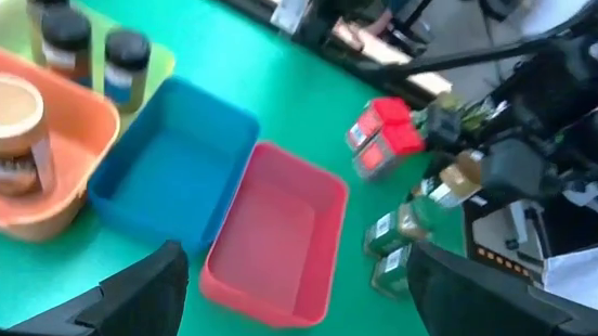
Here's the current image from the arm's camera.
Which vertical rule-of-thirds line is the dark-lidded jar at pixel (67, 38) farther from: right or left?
Right
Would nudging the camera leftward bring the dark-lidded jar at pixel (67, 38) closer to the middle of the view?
Yes
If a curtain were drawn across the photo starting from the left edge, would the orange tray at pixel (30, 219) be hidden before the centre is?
Yes
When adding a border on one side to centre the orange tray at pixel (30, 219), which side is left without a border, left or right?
Right
